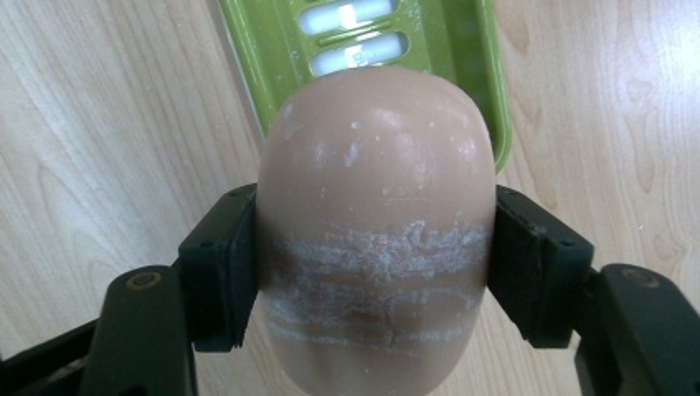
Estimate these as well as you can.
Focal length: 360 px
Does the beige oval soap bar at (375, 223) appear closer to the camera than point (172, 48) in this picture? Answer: Yes
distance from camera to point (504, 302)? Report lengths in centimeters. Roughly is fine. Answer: 8 cm
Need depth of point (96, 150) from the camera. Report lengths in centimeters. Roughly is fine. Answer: 15 cm
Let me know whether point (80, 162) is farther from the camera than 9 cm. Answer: Yes
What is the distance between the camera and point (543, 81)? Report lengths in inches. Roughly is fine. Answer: 7 in
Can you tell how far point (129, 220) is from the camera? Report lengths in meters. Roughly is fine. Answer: 0.16 m
